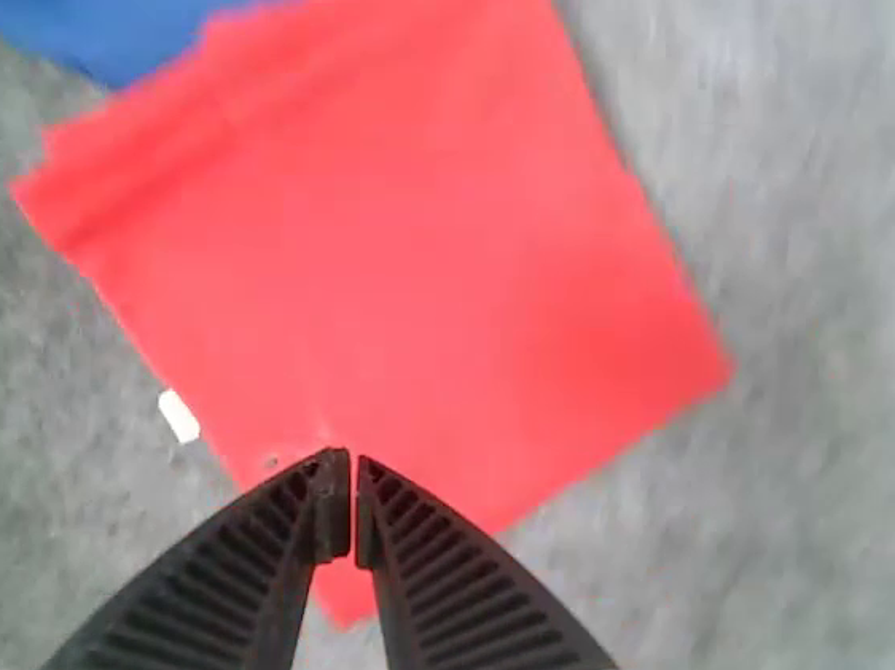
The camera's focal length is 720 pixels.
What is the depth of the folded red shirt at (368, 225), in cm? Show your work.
True size ≈ 18.0 cm
Opposite edges: (227, 15), (551, 496)
Size in the image = √((551 − 227)² + (496 − 15)²) = 580 px
Distance = focal length × true size ÷ size in the image = 720 × 18.0 ÷ 580 = 22.3 cm
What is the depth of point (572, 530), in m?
0.25
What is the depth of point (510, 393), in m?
0.24
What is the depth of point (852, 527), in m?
0.25
